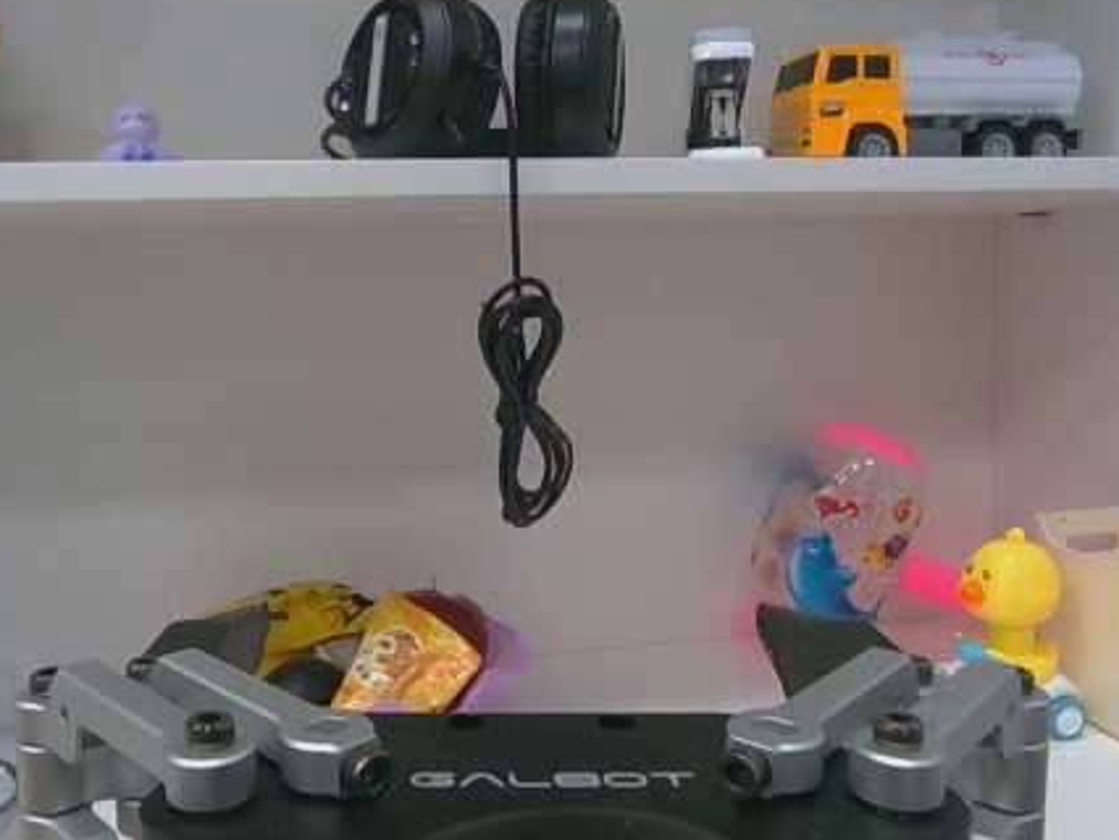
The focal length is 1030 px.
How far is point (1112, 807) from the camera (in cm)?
53.8
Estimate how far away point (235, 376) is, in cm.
72.9
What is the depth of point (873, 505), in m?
0.717
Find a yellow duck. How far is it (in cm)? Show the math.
Position in the image: (1012, 578)
Edge pixels: (990, 541), (1051, 678)
Size in the image = sqrt((1051 - 990)^2 + (678 - 541)^2) = 150 px
Real size: about 9.0 cm
Distance = focal length * real size / size in the image = 1030 * 9.0 / 150 = 61.8 cm
